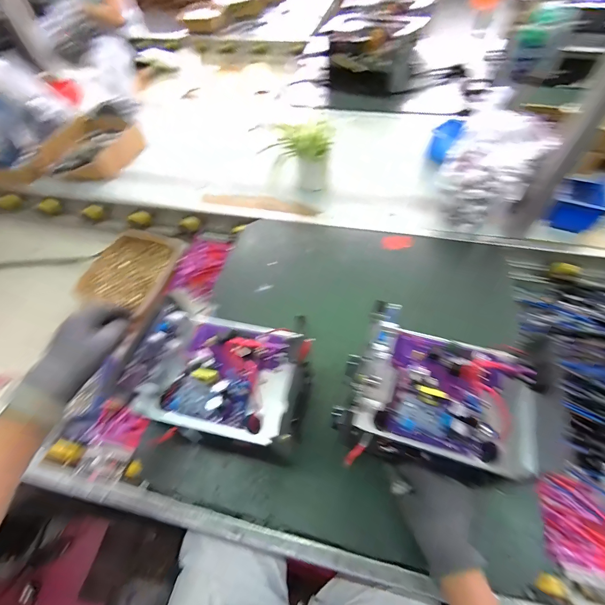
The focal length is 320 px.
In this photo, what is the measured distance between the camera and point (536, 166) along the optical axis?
25.06 inches

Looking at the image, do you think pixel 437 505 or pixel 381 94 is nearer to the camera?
pixel 437 505

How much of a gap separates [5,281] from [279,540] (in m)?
1.037

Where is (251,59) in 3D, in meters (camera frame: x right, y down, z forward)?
(-0.234, -1.107, 1.477)

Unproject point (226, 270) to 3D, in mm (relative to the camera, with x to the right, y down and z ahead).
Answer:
(-168, -70, 712)

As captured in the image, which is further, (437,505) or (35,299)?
(35,299)

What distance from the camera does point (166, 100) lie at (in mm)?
1174

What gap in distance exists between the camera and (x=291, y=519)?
44.8 centimetres

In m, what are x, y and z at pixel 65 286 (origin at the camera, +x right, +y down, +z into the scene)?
(-0.713, -0.046, 0.974)

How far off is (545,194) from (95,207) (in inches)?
43.19

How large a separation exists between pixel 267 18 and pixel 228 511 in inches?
81.21

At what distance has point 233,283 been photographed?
2.283 ft

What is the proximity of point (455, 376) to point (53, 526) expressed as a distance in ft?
3.106

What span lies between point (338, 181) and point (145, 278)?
0.539 meters

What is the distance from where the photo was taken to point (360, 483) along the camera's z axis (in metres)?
0.443

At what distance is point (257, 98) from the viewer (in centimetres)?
135.8

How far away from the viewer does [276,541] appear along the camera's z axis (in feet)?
1.437

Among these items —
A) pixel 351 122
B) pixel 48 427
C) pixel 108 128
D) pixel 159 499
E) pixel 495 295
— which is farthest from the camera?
pixel 108 128

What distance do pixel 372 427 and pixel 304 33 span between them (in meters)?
1.952

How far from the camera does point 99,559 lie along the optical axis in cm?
98.6

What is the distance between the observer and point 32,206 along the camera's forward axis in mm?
966

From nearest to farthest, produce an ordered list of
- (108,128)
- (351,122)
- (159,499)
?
(159,499)
(351,122)
(108,128)

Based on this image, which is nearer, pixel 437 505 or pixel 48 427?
pixel 48 427
